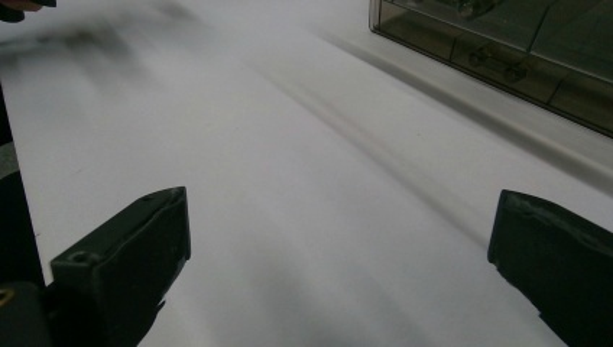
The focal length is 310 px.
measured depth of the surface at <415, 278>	14.1 cm
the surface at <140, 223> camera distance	6.8 cm
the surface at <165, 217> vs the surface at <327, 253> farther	the surface at <327, 253>
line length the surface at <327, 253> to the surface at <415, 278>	4.2 cm
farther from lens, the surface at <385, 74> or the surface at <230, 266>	the surface at <385, 74>
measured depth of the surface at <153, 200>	7.9 cm
